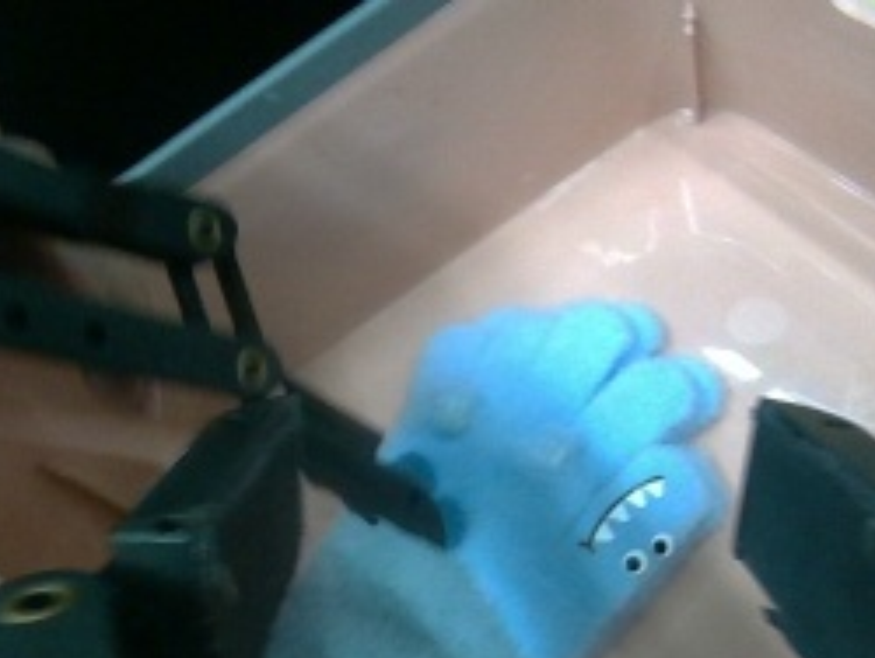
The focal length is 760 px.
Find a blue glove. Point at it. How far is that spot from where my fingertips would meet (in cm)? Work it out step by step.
Where the fingertips would meet: at (506, 463), depth ≈ 11.2 cm
Blue glove: at (554, 414), depth ≈ 19.4 cm
Forward = object depth - fingertip depth = 19.4 - 11.2 = 8.2 cm
Right of the fingertips ≈ 1.9 cm
Down from the fingertips ≈ -0.8 cm
Distance = √(forward² + right² + down²) = √(8.2² + 1.9² + (-0.8)²) = 8.5 cm
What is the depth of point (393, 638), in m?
0.170
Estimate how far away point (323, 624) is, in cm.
17.6
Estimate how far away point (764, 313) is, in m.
0.210
